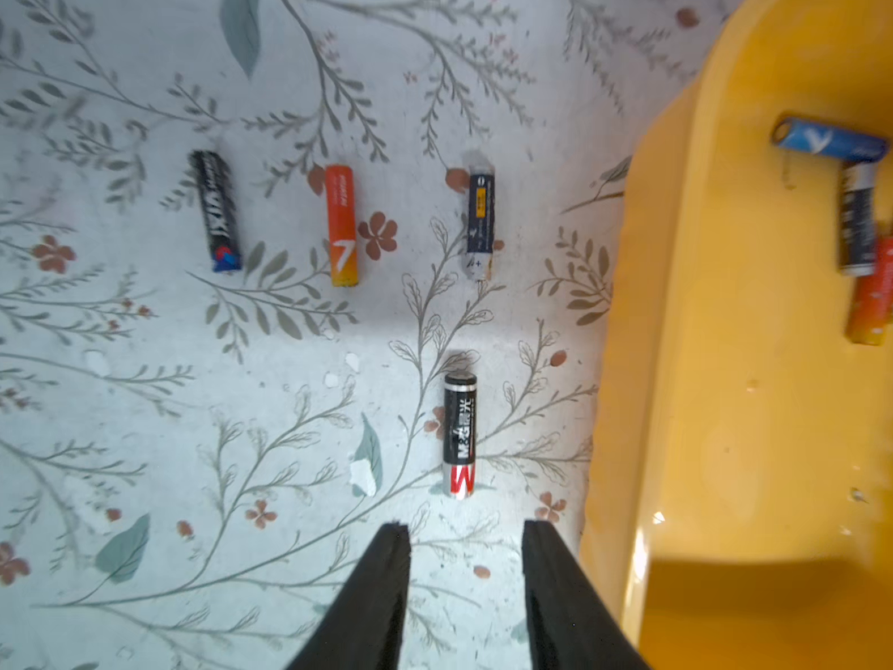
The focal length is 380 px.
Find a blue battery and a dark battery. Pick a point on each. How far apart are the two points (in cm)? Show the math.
Blue battery: pixel (798, 135), depth ≈ 15.0 cm
Dark battery: pixel (209, 165), depth ≈ 14.5 cm
Offset across the image ≈ 22.9 cm
Depth offset = 15.0 − 14.5 = 0.5 cm
Total distance = √(offset across the image² + depth offset²) = √(22.9² + 0.5²) = 22.9 cm
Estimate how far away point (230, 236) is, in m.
0.15
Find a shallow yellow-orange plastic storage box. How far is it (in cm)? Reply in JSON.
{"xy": [817, 505], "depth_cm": 17.5}
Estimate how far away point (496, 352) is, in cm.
16.7
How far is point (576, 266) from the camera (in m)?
0.16
